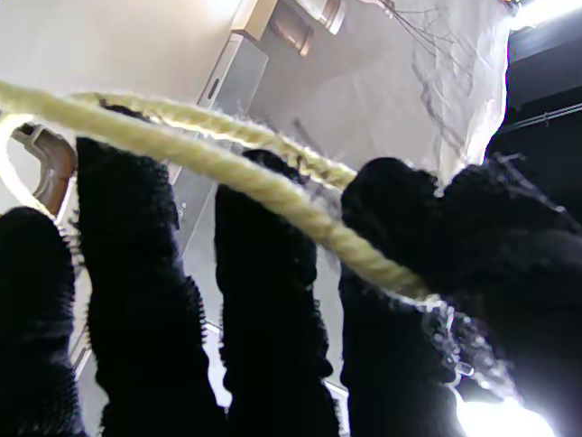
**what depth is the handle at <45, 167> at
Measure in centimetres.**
~24.4 centimetres

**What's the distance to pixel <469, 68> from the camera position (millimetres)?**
~936 millimetres

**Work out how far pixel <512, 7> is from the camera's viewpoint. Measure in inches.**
~42.2 inches

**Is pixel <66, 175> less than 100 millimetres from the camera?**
nope

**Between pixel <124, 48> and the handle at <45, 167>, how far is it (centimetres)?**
~31.0 centimetres

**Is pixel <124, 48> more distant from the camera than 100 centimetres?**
nope

